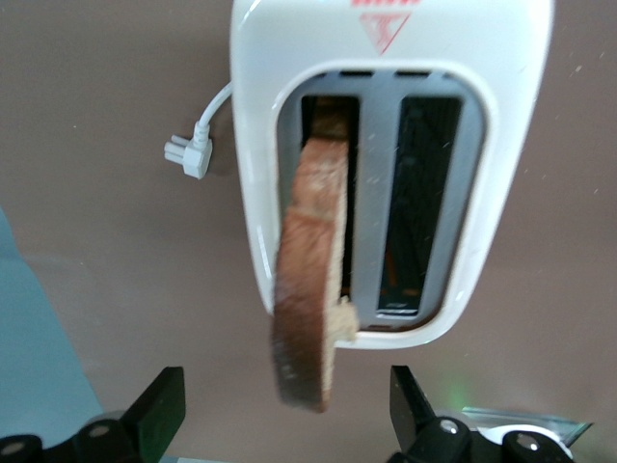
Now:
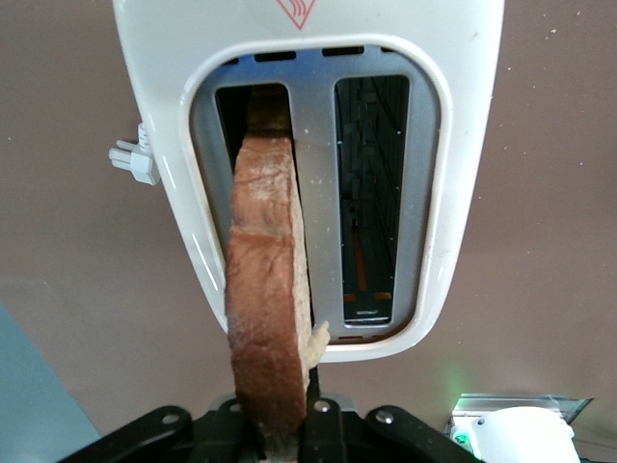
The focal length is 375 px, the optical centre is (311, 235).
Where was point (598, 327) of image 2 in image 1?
[602, 351]
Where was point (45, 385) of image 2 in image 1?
[64, 363]
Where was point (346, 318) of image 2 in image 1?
[378, 308]
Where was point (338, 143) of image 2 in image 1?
[396, 149]
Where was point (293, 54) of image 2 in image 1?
[371, 73]
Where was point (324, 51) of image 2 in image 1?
[397, 73]
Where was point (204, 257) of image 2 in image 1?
[264, 239]
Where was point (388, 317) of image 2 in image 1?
[415, 310]
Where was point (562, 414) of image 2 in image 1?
[561, 437]
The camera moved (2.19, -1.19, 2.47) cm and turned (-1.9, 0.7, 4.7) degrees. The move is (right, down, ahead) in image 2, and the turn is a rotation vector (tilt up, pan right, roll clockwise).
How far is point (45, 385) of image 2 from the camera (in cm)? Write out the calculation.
Same point in image 1: (64, 363)
Lens distortion: small
Corrected for the turn = (64, 363) rotated by (1.9, -0.7, -4.7) degrees = (71, 370)
Shift in x = 71 − 45 = 26 px
Pixels from centre = 71 − 311 = -240 px
Depth = (focal length × move right − pixels from centre × move ahead) / shift = (375 × 2.19 − (-240) × 2.47) / 26 = (821.25 − (-592.8)) / 26 = 1414.05 / 26 = 54.4 cm
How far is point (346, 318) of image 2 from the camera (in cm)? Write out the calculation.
Same point in image 1: (378, 308)
Lens distortion: small
Corrected for the turn = (378, 308) rotated by (1.9, -0.7, -4.7) degrees = (378, 290)
Shift in x = 378 − 346 = 32 px
Pixels from centre = 378 − 311 = 67 px
Depth = (focal length × move right − pixels from centre × move ahead) / shift = (375 × 2.19 − 67 × 2.47) / 32 = (821.25 − 165.49) / 32 = 655.76 / 32 = 20.5 cm
